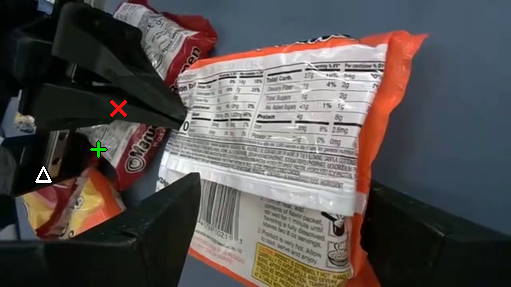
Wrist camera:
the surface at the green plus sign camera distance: 19.8 cm
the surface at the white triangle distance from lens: 17.7 cm
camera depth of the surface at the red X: 15.8 cm
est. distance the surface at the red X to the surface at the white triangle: 7.7 cm
